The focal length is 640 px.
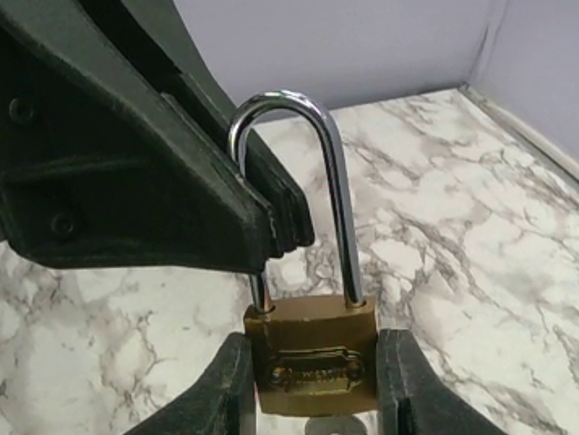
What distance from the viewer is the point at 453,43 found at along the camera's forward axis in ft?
2.83

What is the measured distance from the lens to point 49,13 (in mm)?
143

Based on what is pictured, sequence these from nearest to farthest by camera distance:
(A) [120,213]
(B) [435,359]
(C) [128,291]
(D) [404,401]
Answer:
(D) [404,401], (A) [120,213], (B) [435,359], (C) [128,291]

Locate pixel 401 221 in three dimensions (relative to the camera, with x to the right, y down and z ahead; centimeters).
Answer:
(11.5, 0.4, 64.8)

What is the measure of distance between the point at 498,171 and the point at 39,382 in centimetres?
52.1

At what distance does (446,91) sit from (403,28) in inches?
4.28

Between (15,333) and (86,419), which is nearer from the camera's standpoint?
(86,419)

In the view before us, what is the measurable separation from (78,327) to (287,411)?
427 millimetres

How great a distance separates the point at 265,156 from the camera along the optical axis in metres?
0.14

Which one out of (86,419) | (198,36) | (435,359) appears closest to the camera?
(86,419)

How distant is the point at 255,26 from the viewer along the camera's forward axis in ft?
2.43

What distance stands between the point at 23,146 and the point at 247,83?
0.63 meters

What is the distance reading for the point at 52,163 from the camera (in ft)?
0.54

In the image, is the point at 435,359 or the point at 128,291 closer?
the point at 435,359

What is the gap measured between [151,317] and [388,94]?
48.8 centimetres

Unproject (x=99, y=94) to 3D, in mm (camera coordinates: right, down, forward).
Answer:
(-40, -26, 141)

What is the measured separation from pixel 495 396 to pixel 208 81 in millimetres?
418

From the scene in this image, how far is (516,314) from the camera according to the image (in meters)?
0.55

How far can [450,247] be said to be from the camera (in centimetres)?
62.1

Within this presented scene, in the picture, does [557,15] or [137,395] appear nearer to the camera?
[137,395]

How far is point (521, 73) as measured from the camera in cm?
81.3

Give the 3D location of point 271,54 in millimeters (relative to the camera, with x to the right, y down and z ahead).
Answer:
(-19, -191, 770)

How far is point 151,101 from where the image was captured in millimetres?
140
